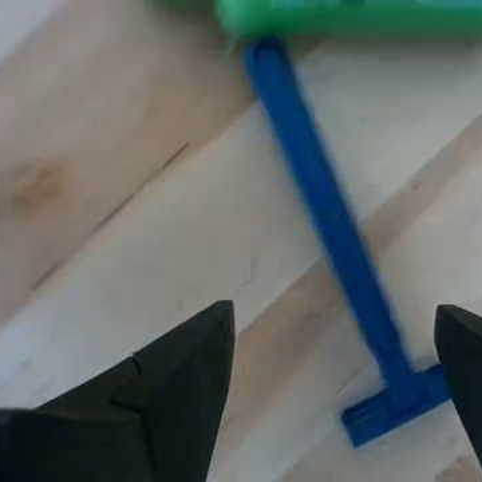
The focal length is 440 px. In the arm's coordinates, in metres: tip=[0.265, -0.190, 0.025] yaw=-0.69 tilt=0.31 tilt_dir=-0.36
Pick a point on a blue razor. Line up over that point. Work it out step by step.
Blue razor: at (336, 263)
Where the gripper would land: (311, 293)
Error right in the picture ≈ 0.005 m
Error up in the picture ≈ 0.011 m
Picture right, in the arm's axes = (cos(yaw), sin(yaw)) = (cos(-0.69), sin(-0.69)) = (0.771, -0.637)
Picture up, in the arm's axes = (-sin(yaw), cos(yaw)) = (0.637, 0.771)
Move = error right × picture right + error up × picture up = 0.005 × (0.771, -0.637) + 0.011 × (0.637, 0.771) = (0.011, 0.005) m
Target = tip + move = (0.265, -0.190) + (0.011, 0.005) = (0.276, -0.185) m
Distance to move = √(0.011² + 0.005²) = 0.012 m
Already lined up (within 0.02 m)? 0.012 < 0.02, so yes
